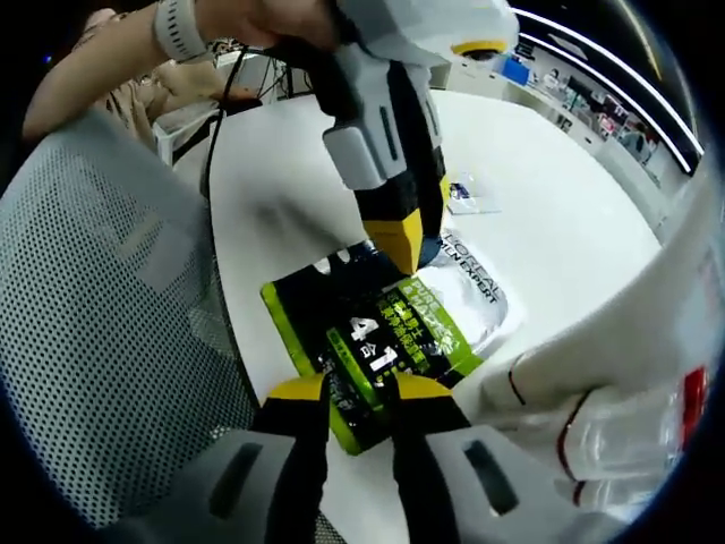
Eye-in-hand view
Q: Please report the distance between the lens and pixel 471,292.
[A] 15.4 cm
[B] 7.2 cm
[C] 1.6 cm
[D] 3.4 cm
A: A
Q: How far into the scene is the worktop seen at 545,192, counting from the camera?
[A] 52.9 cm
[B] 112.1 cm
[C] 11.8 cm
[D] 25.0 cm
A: D
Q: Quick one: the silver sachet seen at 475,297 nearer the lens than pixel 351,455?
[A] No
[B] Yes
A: A
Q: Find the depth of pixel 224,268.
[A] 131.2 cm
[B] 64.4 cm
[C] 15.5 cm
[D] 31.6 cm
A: C
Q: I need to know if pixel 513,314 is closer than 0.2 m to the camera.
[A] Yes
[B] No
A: A
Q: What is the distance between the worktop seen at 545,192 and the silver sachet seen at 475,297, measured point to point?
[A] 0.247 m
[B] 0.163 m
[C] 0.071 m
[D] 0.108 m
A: A
